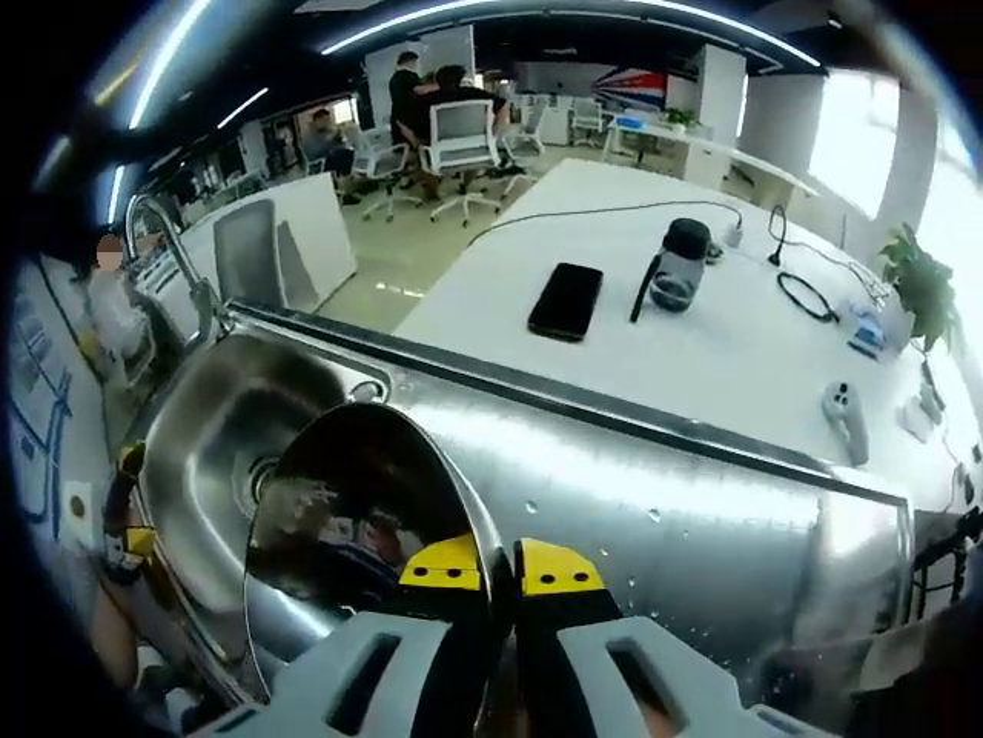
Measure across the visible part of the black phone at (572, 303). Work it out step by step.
Physical size: about 7.5 cm
Opposite edges: (542, 294), (593, 310)
Size in the image = sqrt((593 - 542)^2 + (310 - 294)^2) = 53 px
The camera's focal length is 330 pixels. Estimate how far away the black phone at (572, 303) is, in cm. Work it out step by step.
Distance = focal length * physical size / size in the image = 330 * 7.5 / 53 = 46.7 cm
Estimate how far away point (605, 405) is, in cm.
27.4
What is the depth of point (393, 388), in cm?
30.6
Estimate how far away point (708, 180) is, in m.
2.37
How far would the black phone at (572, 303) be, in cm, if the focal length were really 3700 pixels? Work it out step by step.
Distance = focal length * physical size / size in the image = 3700 * 7.5 / 53 = 523.6 cm
